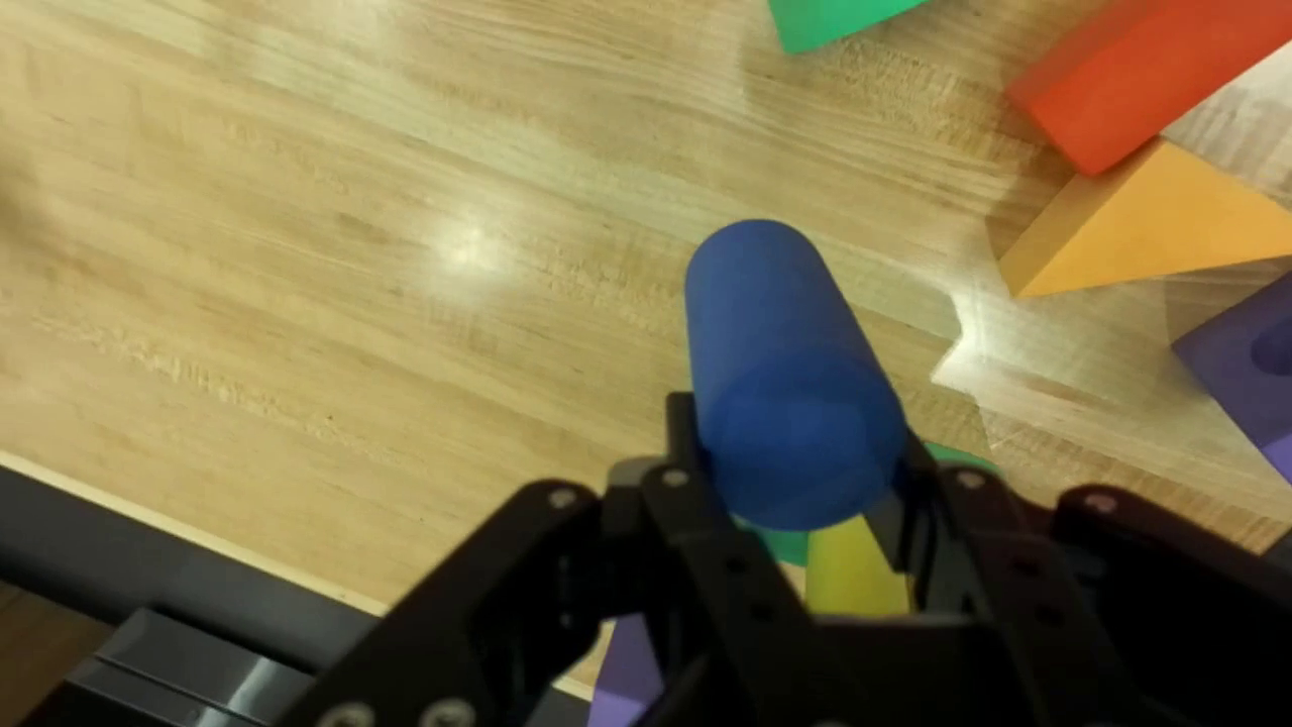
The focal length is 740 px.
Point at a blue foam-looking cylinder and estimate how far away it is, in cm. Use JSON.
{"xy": [800, 415], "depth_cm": 14.0}
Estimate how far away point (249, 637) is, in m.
2.539
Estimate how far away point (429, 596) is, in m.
0.095
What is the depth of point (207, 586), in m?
2.428
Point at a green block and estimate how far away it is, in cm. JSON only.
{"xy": [819, 28], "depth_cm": 26.1}
